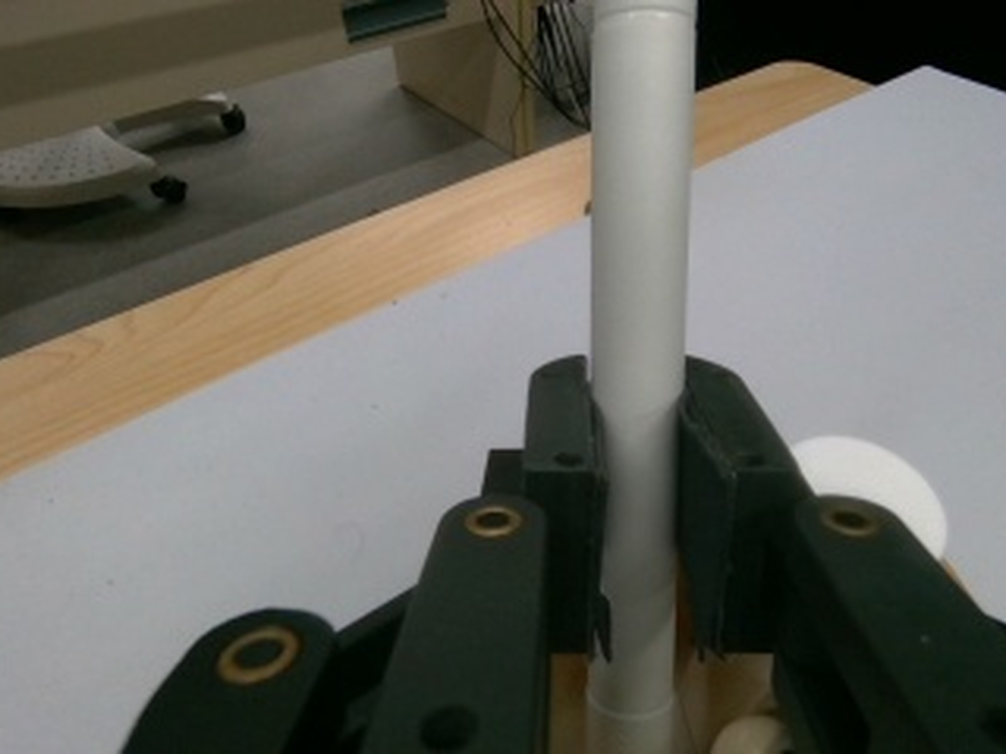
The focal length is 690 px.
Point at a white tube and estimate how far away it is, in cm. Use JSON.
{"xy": [624, 249], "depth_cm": 8.7}
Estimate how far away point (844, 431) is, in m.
0.233
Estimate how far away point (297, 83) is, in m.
1.978
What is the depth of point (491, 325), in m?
0.272
